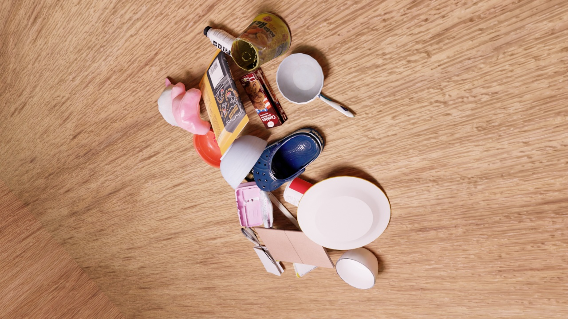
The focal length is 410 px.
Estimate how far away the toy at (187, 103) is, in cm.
108.5
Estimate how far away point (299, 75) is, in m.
0.85
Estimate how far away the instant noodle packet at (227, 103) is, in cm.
99.0
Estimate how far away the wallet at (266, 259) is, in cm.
137.0
